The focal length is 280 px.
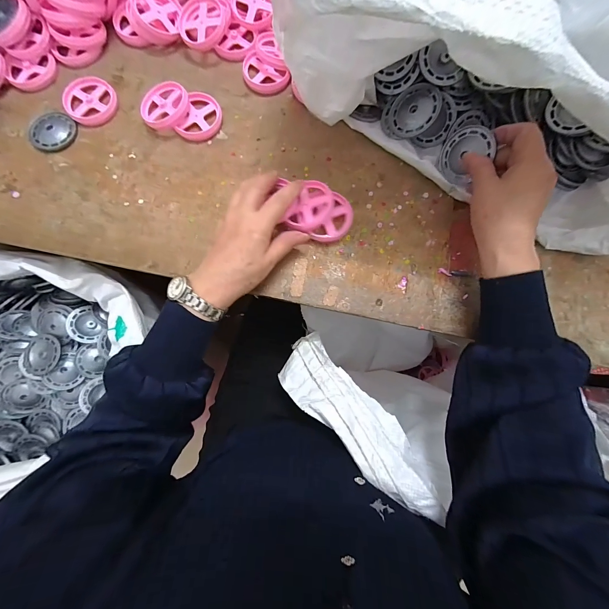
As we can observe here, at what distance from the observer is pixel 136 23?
0.377 meters

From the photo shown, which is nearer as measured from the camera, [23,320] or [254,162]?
[254,162]

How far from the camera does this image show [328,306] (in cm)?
32.9

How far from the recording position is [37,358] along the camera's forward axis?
0.412 m

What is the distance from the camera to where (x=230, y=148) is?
0.367 meters

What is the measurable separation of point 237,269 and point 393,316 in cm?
18.7

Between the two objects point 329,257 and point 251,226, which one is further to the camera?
point 329,257

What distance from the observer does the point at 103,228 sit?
0.340 meters

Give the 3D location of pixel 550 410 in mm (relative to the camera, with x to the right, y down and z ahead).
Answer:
(208, 90, 234)

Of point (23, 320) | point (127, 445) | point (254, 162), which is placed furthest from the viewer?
point (23, 320)

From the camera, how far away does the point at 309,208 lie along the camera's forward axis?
331 millimetres

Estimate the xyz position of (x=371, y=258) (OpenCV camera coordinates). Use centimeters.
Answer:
(8.2, -5.6, 34.1)

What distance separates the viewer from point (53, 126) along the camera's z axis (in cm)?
36.2

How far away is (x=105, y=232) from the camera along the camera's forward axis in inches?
13.33

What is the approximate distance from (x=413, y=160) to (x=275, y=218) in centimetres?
19.6

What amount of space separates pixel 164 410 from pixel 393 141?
402 millimetres

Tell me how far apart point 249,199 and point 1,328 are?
452 millimetres

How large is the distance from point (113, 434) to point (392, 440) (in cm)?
29.9

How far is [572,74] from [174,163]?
387mm

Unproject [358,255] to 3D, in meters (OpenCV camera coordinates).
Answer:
(0.066, -0.060, 0.341)

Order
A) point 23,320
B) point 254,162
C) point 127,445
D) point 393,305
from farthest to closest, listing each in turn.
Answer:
point 23,320
point 254,162
point 393,305
point 127,445

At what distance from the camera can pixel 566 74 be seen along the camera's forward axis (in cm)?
17.3

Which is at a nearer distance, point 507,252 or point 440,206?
point 507,252
